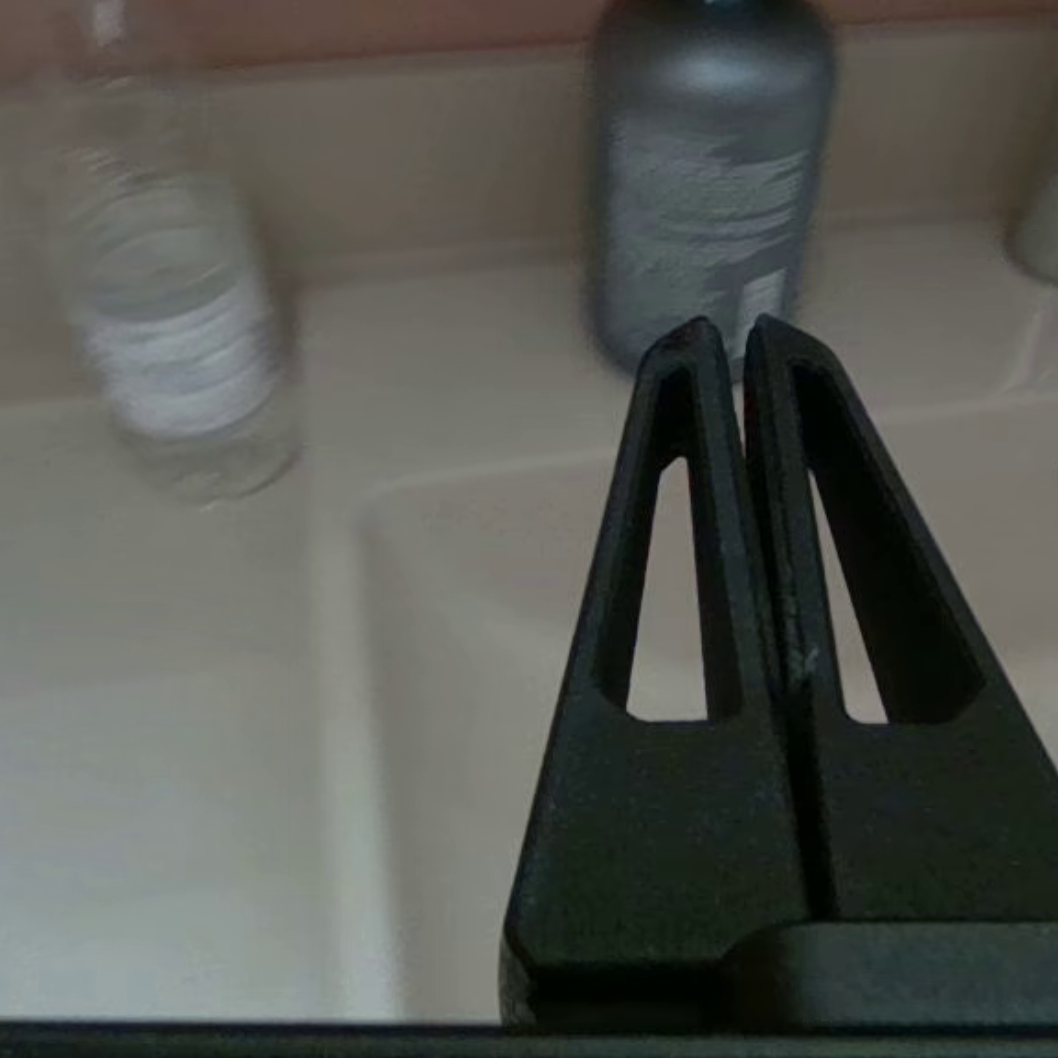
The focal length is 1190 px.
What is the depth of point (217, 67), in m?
0.42
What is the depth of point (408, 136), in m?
0.44
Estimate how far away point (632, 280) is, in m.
0.39
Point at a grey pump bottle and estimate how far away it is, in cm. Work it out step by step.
Pixel: (711, 41)
Edge pixels: (590, 53), (834, 53)
Size in pixels = 834 - 590 = 244 px
Actual size ≈ 7.3 cm
Depth = focal length · actual size / size in pixels = 1190 · 7.3 / 244 = 35.6 cm
